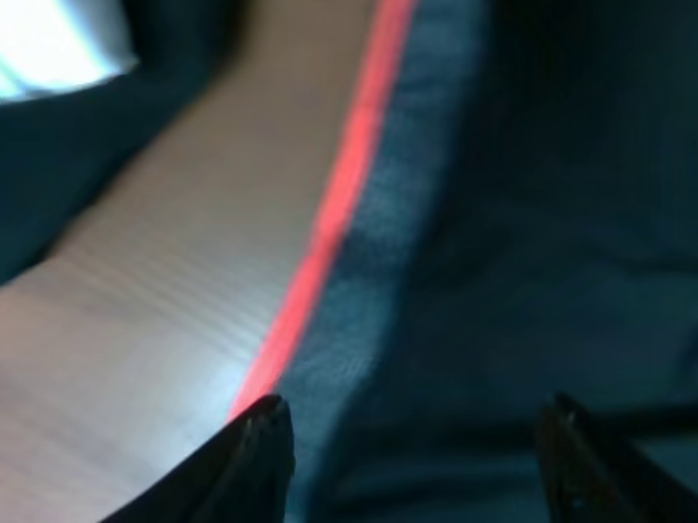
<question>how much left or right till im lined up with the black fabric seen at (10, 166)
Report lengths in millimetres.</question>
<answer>It's 157 mm to the left.</answer>
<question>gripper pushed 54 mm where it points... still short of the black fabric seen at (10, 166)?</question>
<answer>Yes</answer>
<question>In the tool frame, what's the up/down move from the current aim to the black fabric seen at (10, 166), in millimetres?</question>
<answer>Approximately 10 mm up.</answer>
